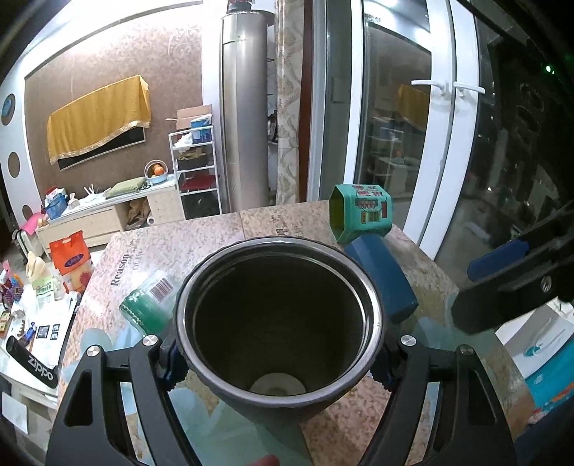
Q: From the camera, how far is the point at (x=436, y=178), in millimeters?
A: Roughly 603 mm.
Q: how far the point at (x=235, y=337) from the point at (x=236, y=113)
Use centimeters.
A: Roughly 152.1 cm.
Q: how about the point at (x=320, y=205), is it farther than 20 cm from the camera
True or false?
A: True.
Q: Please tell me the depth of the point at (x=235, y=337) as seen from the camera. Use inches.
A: Roughly 4.5 in.
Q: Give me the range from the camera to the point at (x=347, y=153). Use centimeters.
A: Roughly 109.9 cm.
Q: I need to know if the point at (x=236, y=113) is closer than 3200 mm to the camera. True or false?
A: True.
